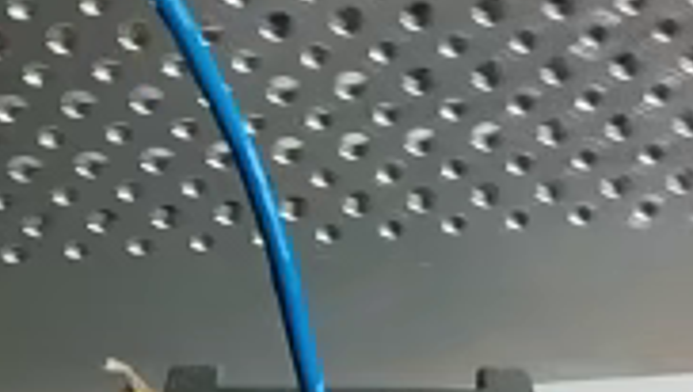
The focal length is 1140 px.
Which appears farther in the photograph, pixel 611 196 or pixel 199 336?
pixel 199 336

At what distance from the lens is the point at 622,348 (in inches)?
15.11

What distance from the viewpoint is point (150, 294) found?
37.0cm

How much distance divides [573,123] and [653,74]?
0.03 metres

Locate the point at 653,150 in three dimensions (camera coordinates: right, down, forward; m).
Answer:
(0.093, -0.014, 0.350)

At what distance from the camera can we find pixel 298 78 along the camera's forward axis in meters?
0.33

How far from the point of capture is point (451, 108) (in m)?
0.34

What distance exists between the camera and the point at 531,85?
33.6 cm

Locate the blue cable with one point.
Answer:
(218, 89)

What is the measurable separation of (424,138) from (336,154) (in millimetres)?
27

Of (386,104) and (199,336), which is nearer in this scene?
(386,104)

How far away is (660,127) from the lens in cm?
34.3

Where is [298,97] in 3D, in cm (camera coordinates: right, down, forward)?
(-1.4, -2.9, 33.6)

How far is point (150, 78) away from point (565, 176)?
128 millimetres

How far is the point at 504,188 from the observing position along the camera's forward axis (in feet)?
1.16

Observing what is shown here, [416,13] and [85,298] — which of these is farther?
[85,298]

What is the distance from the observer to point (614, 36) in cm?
32.9

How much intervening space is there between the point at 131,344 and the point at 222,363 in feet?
0.10
